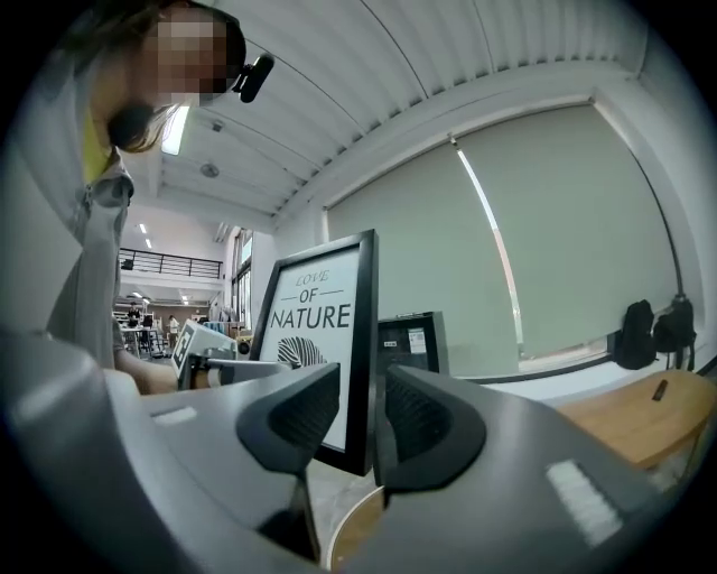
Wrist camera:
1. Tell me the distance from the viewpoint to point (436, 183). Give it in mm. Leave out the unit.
1364
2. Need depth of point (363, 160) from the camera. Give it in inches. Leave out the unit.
66.3
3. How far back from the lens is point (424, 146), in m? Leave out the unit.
1.375
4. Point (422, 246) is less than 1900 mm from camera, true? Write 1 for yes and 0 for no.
1
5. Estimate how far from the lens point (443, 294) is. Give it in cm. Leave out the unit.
128.6
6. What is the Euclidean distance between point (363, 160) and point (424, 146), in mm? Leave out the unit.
679
